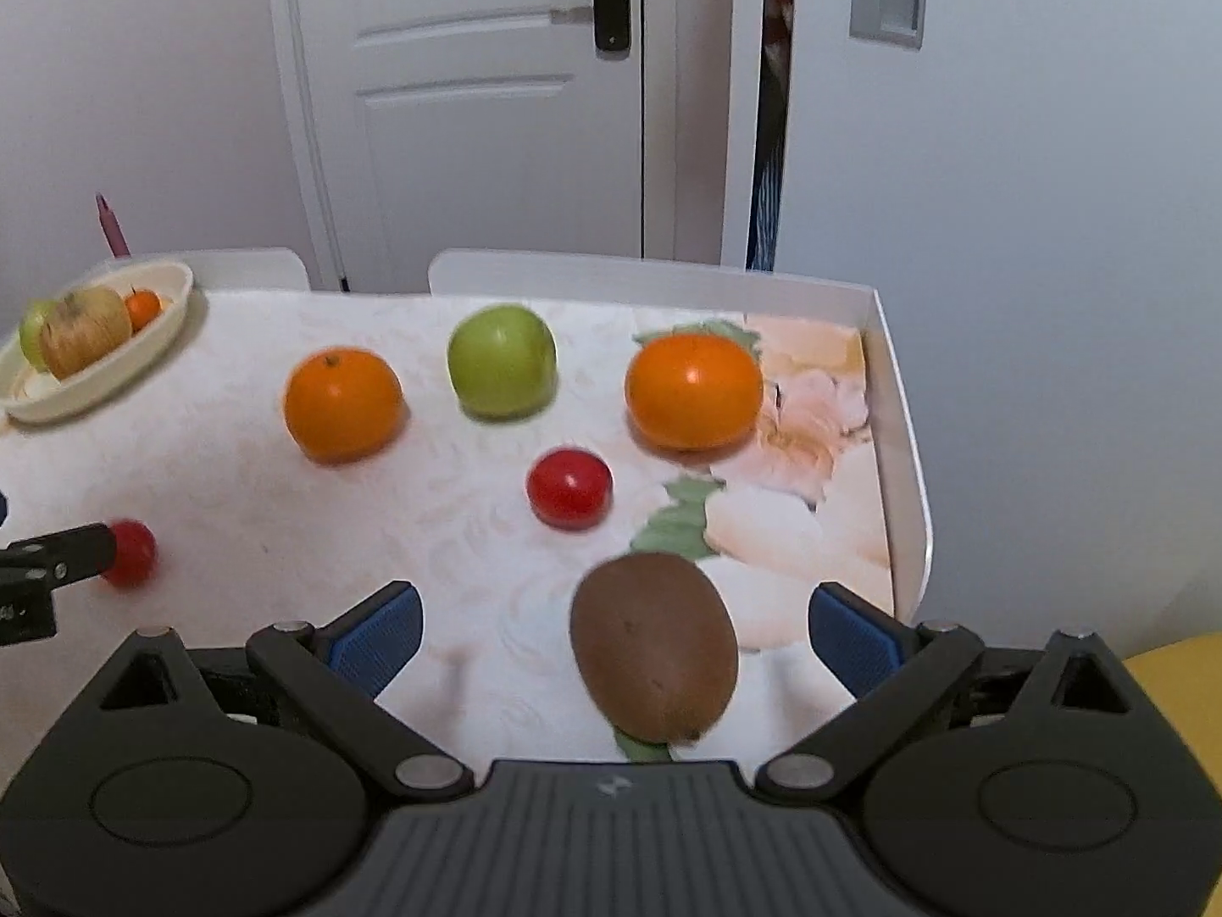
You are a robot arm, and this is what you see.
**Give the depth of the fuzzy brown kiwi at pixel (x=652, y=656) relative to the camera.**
17.4cm.

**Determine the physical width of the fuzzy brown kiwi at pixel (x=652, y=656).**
4.9cm.

